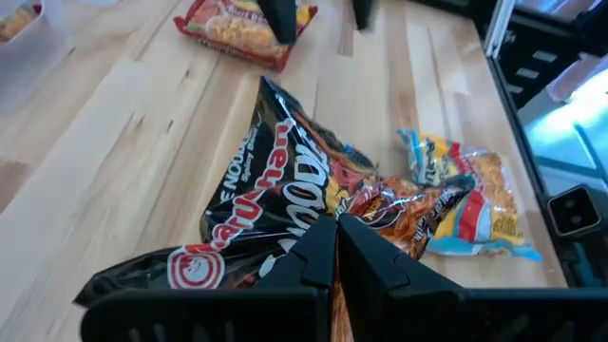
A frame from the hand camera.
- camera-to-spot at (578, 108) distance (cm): 228.4
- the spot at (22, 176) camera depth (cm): 24.4
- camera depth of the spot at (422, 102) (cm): 41.0
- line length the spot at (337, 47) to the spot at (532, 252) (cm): 33.8
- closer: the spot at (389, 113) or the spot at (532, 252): spot at (532, 252)
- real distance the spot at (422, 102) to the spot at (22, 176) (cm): 42.8
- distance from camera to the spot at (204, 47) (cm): 37.4
